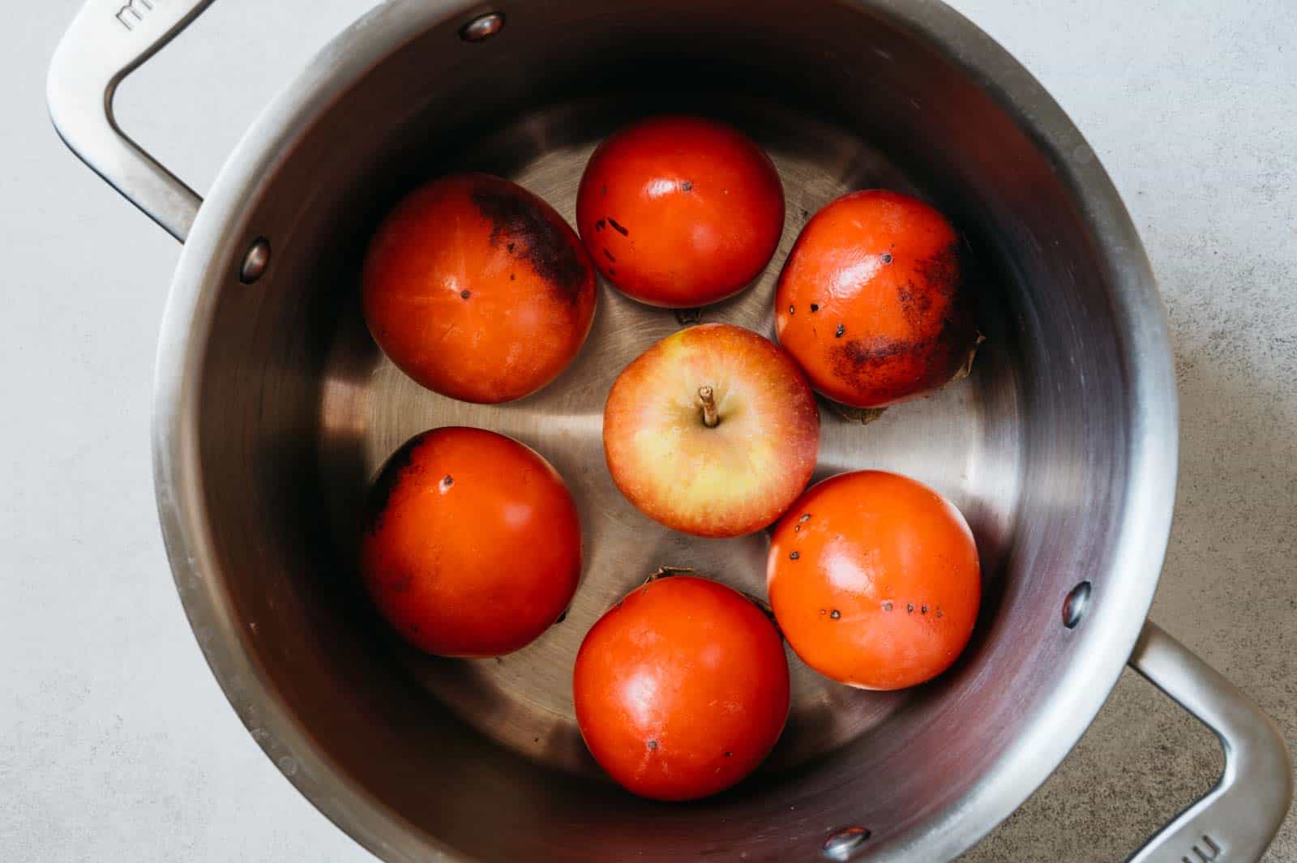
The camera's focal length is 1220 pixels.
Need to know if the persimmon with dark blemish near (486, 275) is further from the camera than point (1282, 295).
no
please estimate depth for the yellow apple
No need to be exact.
roughly 37 cm
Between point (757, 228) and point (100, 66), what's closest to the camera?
point (100, 66)
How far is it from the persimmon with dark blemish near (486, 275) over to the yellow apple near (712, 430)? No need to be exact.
roughly 9 cm
